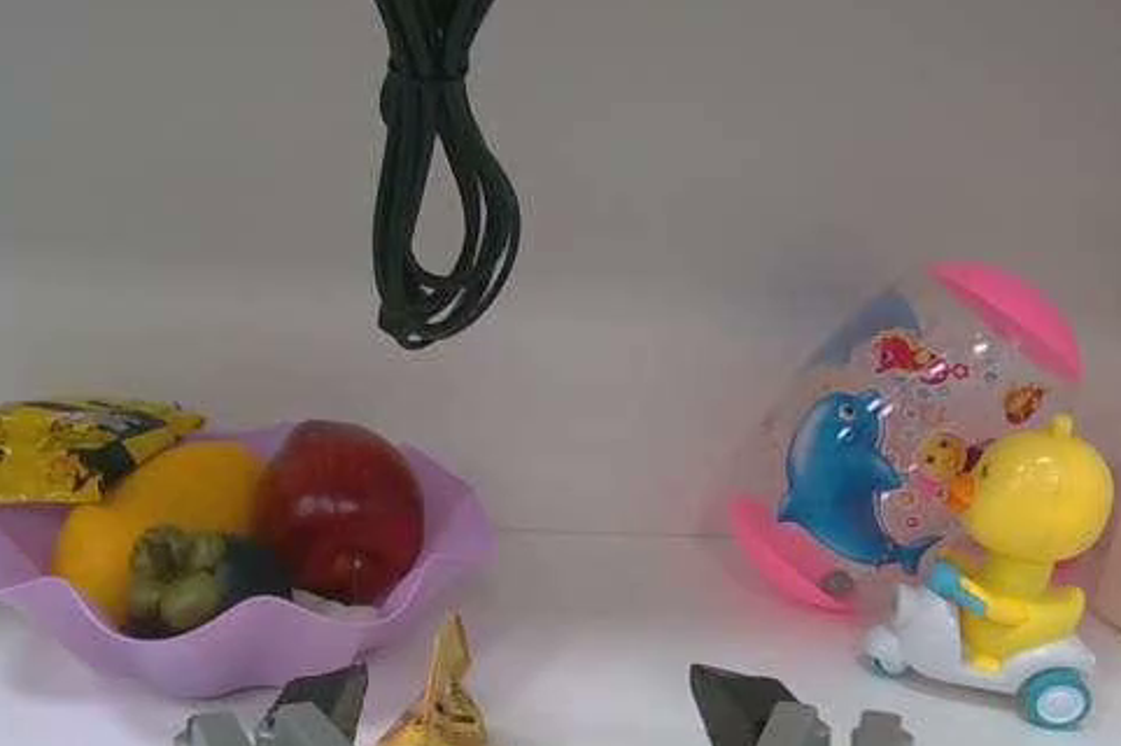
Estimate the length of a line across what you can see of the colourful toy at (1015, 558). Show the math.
True size ≈ 11.6 cm
Opposite edges: (973, 685), (1064, 416)
Size in the image = √((1064 - 973)² + (685 - 416)²) = 284 px
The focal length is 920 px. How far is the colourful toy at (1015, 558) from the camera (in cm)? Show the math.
Distance = focal length × true size / size in the image = 920 × 11.6 / 284 = 37.6 cm
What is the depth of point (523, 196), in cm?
46.6
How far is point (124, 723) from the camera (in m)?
0.33
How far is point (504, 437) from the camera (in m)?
0.51
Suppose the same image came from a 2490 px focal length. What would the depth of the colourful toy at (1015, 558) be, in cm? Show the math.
Distance = focal length × true size / size in the image = 2490 × 11.6 / 284 = 101.7 cm
